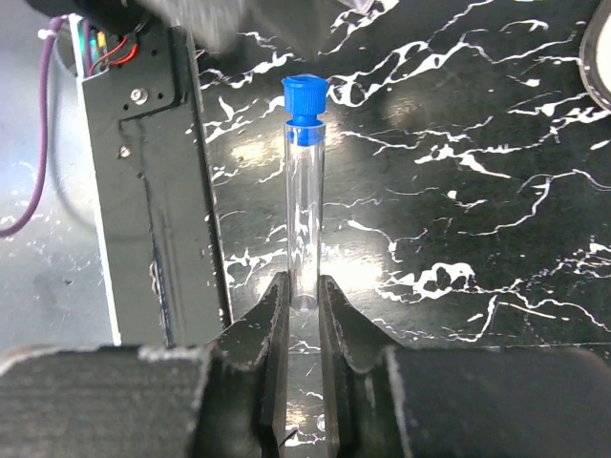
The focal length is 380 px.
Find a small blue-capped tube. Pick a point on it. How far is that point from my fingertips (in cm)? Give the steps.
Where the fingertips would meet: at (304, 281), depth ≈ 14.9 cm
Small blue-capped tube: at (304, 90), depth ≈ 10.4 cm
Ahead = object depth - fingertip depth = 10.4 - 14.9 = -4.5 cm
Right of the fingertips ≈ 0.0 cm
Down from the fingertips ≈ -5.9 cm
Straight-line distance = √(ahead² + right² + down²) = √((-4.5)² + 0.0² + (-5.9)²) = 7.4 cm
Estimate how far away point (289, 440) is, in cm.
32.0
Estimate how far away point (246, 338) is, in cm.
8.3
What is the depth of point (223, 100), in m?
0.325
